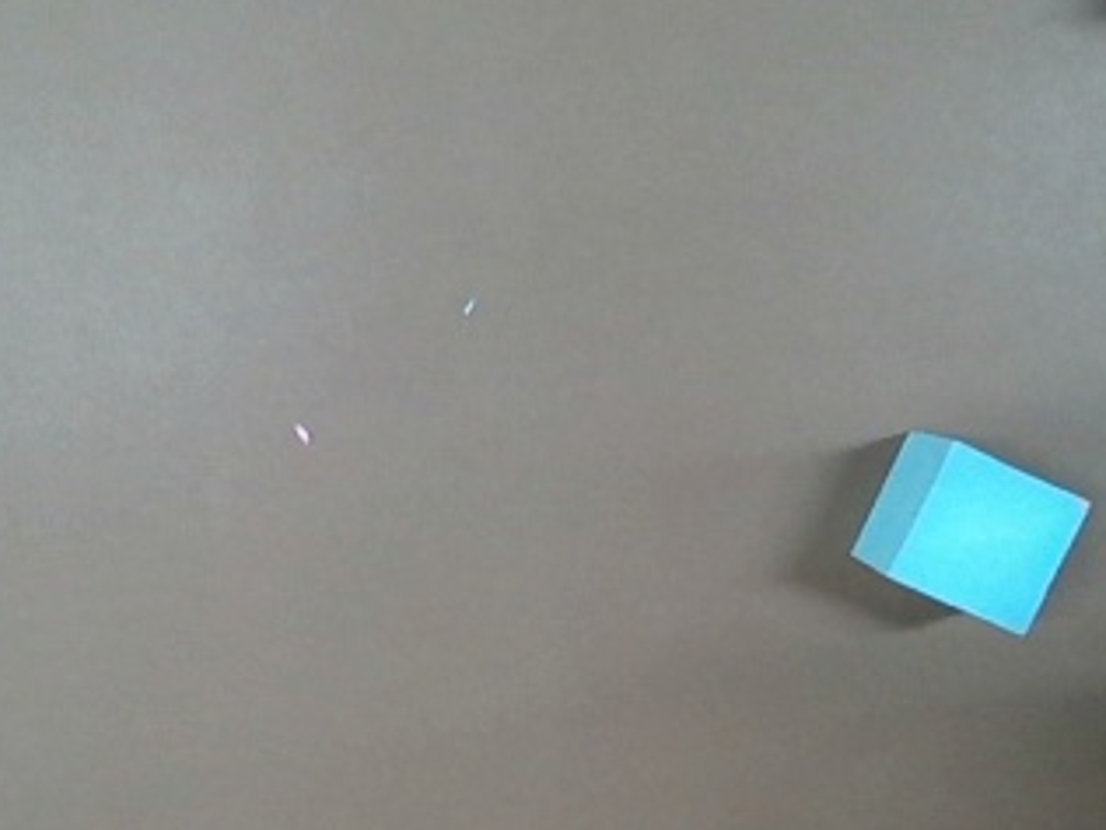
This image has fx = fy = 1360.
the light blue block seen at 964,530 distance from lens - 53.0cm
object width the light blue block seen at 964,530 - 7.4cm
